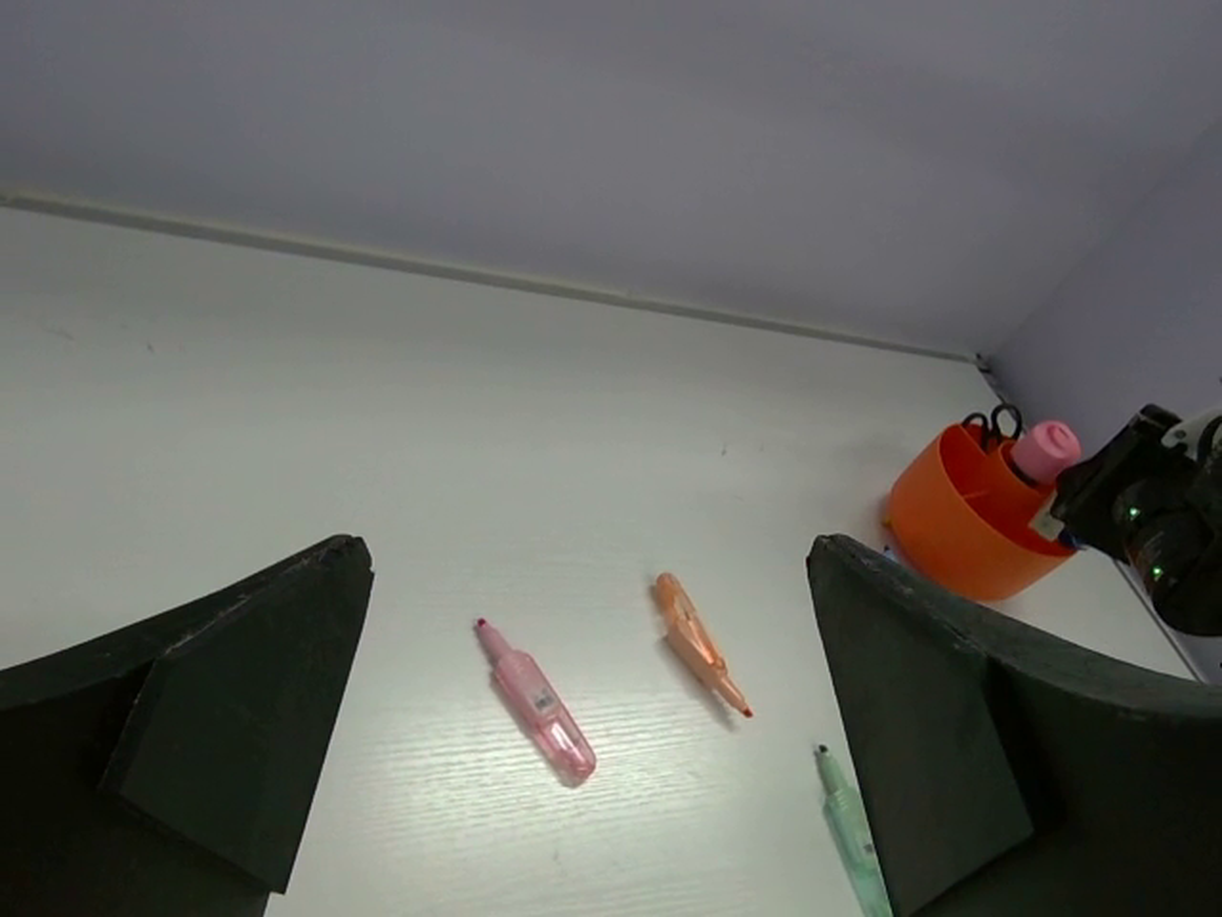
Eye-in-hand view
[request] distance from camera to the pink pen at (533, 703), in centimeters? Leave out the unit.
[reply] 45.4
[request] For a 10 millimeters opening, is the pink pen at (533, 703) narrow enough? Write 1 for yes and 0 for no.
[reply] 0
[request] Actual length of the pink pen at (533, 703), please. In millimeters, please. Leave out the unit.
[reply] 118
